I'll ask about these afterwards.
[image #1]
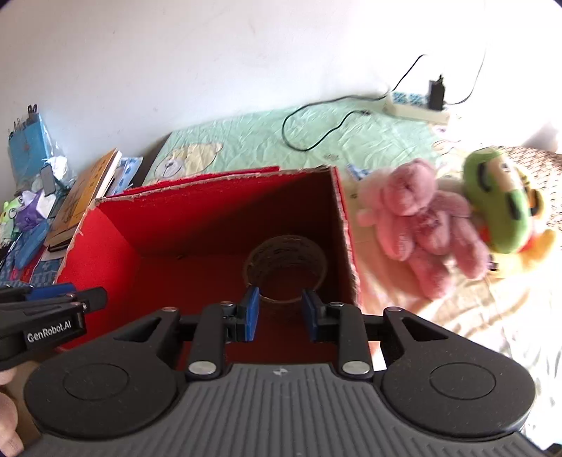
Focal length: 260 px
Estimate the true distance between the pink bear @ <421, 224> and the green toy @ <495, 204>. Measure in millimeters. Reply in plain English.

Straight line: 93 millimetres.

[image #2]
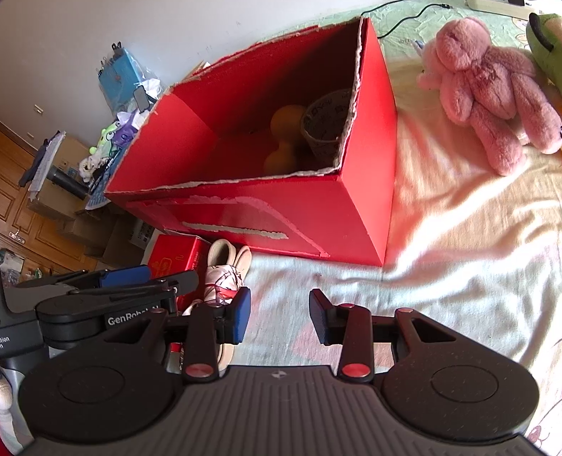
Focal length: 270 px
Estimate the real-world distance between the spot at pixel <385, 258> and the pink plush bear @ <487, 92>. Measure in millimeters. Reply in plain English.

About 178 millimetres, straight-line.

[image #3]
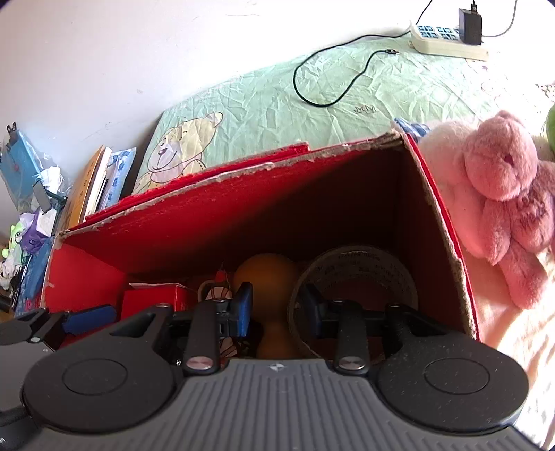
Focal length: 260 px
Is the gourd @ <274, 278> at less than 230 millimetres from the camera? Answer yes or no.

yes

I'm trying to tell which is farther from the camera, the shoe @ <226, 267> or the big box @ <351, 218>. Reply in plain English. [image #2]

The shoe, by depth.

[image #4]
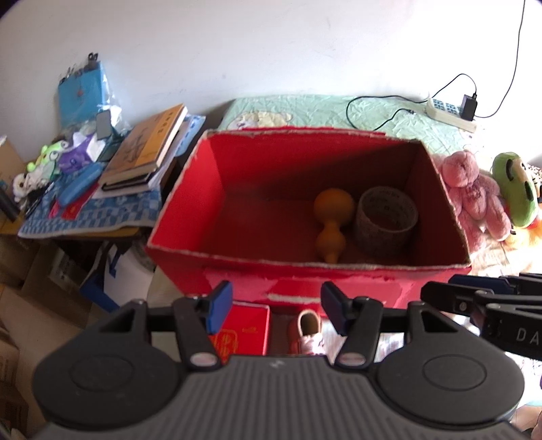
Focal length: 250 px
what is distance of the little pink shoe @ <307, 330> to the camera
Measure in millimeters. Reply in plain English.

I'd say 243 millimetres.

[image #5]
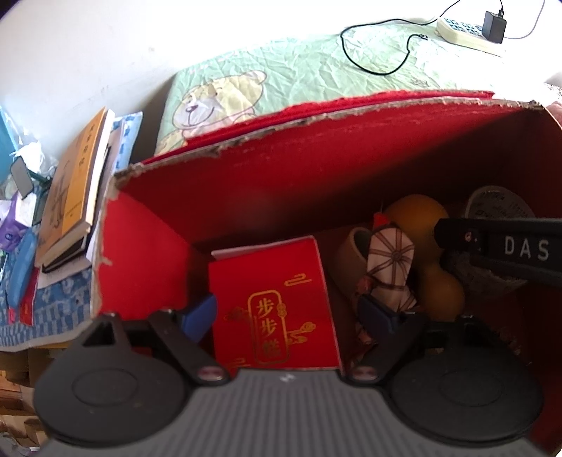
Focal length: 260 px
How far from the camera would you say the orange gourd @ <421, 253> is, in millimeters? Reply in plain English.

It's roughly 163 millimetres from the lens.

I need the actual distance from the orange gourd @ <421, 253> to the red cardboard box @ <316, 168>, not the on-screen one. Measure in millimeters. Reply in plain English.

~92 millimetres

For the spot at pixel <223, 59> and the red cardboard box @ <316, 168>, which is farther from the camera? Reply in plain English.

The spot at pixel <223, 59> is further away.

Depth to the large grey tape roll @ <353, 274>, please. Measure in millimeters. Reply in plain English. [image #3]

200 millimetres, roughly.

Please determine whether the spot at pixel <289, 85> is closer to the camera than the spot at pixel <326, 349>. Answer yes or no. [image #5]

no

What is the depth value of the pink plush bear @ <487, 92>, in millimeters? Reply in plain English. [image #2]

About 155 millimetres.

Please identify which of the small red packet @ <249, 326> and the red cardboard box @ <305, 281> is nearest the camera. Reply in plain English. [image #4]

The red cardboard box is closest.

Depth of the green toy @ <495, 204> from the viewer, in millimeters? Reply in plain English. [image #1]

Somewhere near 211 millimetres.

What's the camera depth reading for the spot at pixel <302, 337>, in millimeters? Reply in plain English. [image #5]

Somewhere near 149 millimetres.

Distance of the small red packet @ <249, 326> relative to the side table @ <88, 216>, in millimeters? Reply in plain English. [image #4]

It's about 458 millimetres.

